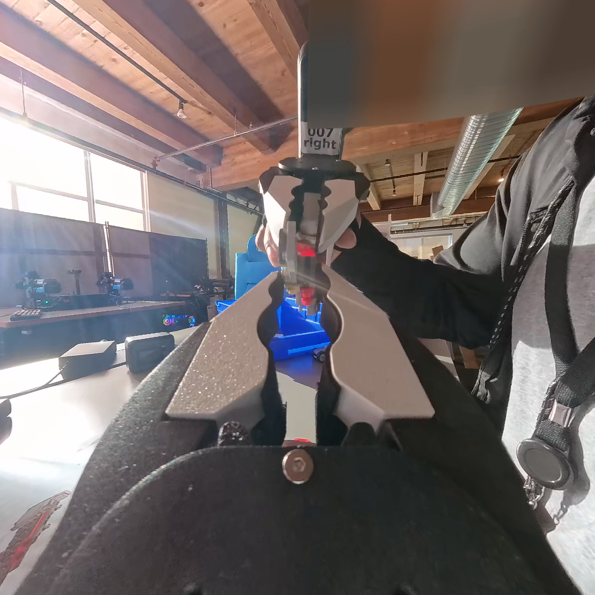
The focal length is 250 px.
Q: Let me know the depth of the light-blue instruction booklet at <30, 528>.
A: Around 147 mm
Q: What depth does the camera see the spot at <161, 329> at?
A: Around 3327 mm
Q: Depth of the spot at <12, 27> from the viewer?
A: Around 2328 mm
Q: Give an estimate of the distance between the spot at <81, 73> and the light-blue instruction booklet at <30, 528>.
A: Around 4397 mm
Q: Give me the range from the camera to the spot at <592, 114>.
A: Around 206 mm
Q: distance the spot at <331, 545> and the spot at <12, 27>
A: Around 4345 mm
